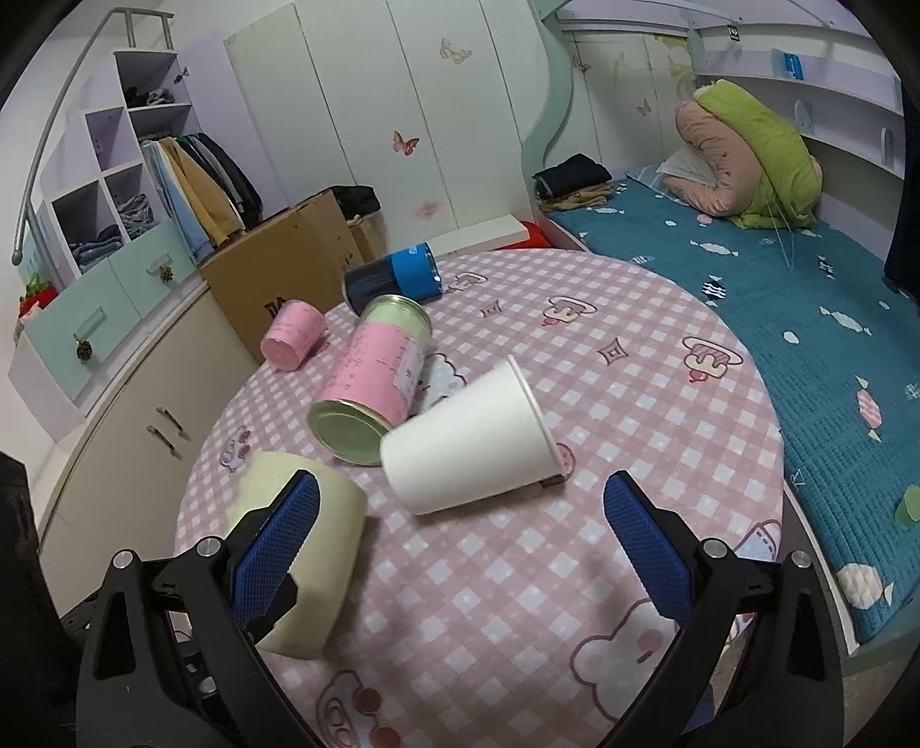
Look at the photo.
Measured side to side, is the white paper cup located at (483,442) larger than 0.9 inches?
Yes.
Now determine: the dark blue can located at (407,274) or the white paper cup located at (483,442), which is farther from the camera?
The dark blue can.
